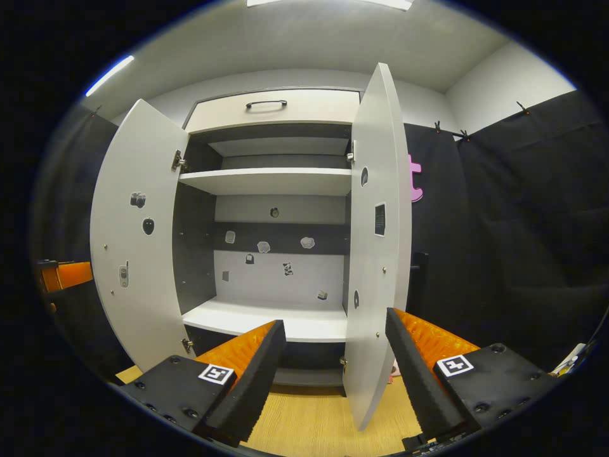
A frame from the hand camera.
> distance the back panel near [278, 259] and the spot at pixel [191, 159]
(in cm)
54.1
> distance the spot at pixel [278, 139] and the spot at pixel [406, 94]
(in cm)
156.2
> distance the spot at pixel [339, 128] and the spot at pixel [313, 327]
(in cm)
67.7
